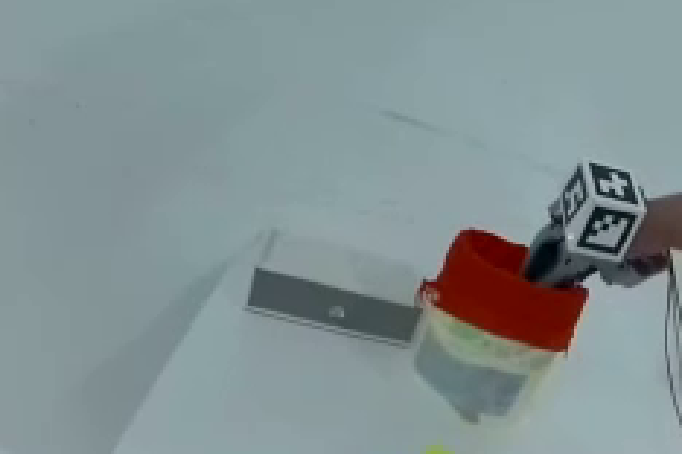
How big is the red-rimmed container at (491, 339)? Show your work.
Physical size ≈ 17.6 cm
Opposite edges: (424, 286), (550, 370)
Size in the image = √((550 - 424)² + (370 - 286)²) = 151 px
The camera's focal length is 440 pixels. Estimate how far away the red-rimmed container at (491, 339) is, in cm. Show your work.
Depth = focal length · physical size / size in the image = 440 · 17.6 / 151 = 51.3 cm
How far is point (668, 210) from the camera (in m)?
0.40
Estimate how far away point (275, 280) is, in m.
0.56
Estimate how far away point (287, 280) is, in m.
0.56
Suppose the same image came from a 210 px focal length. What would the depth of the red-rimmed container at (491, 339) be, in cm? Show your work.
Depth = focal length · physical size / size in the image = 210 · 17.6 / 151 = 24.5 cm
